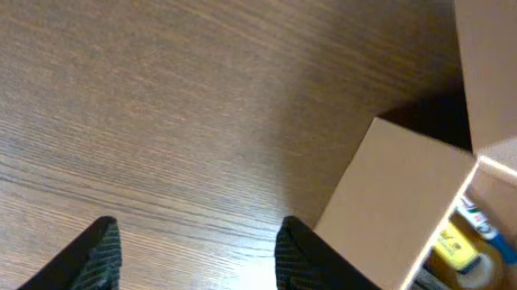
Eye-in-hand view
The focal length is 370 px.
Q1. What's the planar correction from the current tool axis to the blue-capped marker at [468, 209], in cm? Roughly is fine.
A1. right by 23cm, then down by 15cm

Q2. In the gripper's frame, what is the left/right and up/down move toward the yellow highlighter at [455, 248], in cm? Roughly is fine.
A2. right by 21cm, then down by 17cm

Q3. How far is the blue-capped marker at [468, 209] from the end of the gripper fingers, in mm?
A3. 318mm

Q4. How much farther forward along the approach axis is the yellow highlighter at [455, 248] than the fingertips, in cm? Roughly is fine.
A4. 15cm

